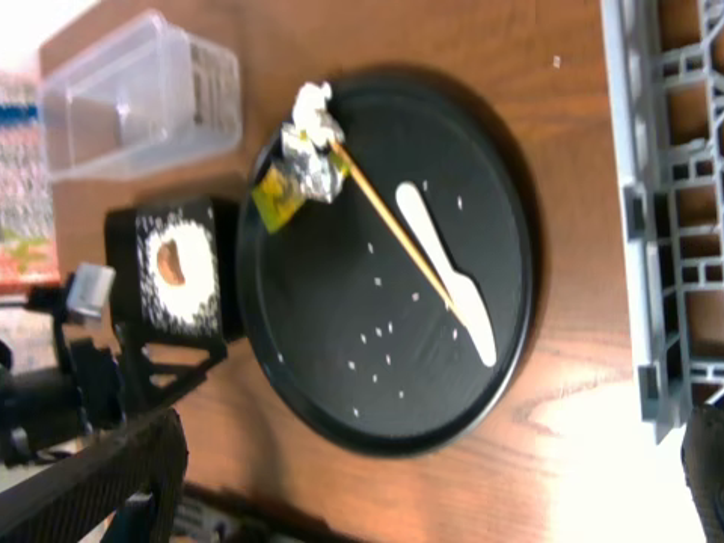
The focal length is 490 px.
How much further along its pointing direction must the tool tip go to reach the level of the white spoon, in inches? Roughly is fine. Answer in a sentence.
The fingertips would come level with the white spoon after a forward move of 12 inches.
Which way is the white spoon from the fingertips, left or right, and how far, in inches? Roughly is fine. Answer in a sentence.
Laterally, the white spoon lies away from the gripper tips by 1 inch right.
